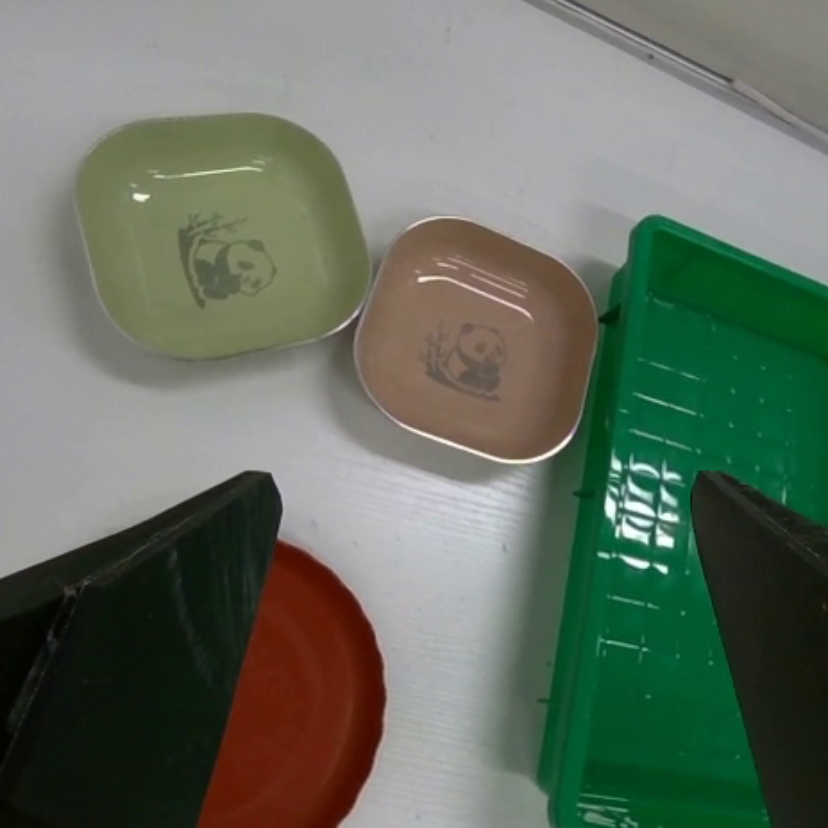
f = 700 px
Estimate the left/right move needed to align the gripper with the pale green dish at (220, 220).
0.164 metres left.
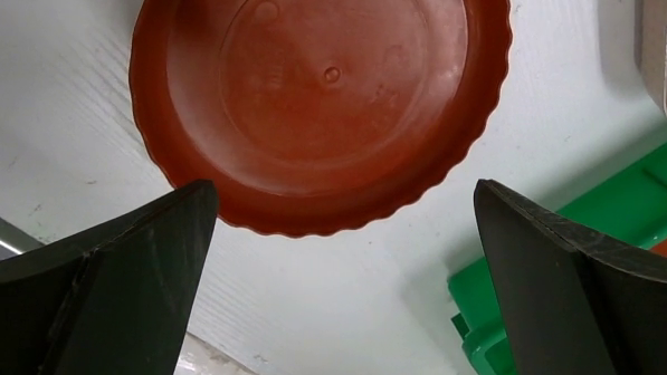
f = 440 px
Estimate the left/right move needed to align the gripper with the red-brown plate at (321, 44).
0.012 metres left.
